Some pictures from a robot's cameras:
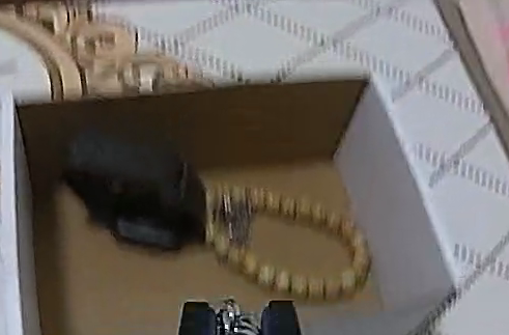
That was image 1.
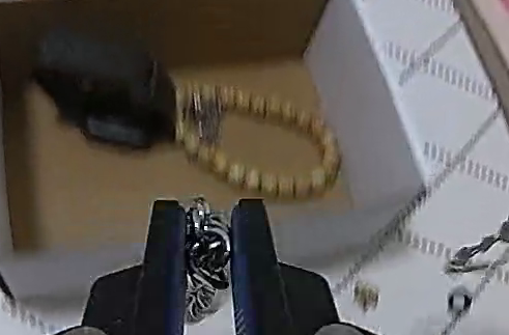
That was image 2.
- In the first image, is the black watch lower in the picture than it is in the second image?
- yes
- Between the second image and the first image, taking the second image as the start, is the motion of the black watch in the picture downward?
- yes
